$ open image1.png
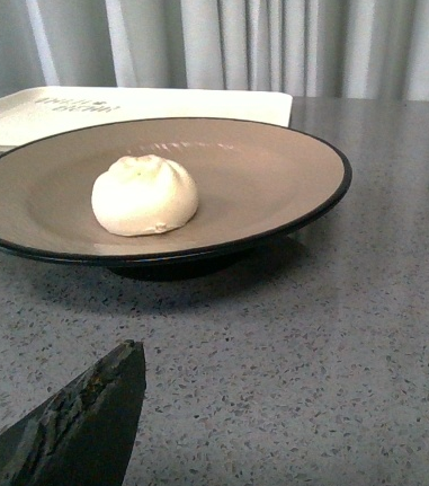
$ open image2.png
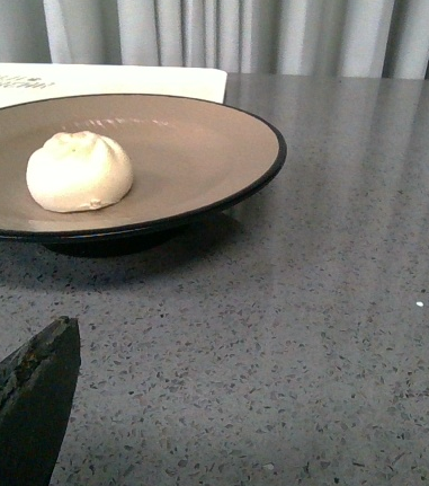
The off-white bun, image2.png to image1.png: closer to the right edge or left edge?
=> right edge
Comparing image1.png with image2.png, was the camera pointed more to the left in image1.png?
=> yes
